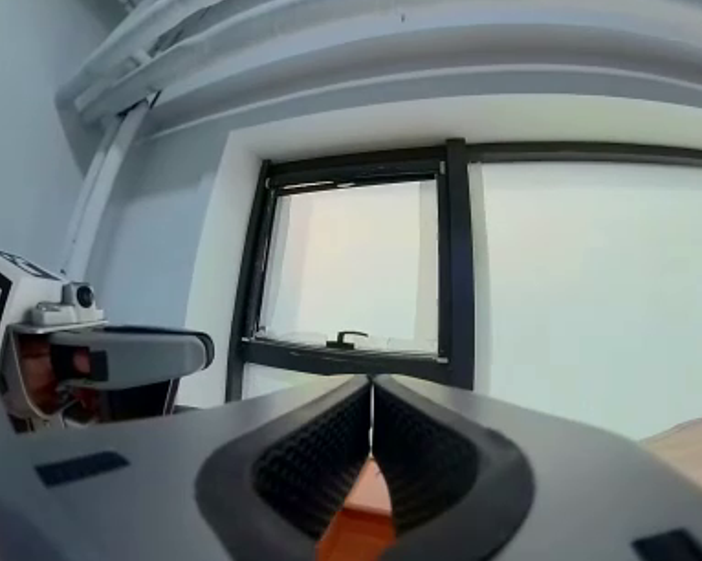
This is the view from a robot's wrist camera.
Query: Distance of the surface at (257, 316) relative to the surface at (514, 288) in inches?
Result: 42.0
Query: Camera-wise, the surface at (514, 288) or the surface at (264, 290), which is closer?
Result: surface at (514, 288)
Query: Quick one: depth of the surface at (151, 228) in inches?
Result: 43.7
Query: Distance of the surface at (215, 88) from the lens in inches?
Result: 41.6
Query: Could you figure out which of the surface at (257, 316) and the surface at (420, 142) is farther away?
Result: surface at (257, 316)
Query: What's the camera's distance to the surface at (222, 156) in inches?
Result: 40.7
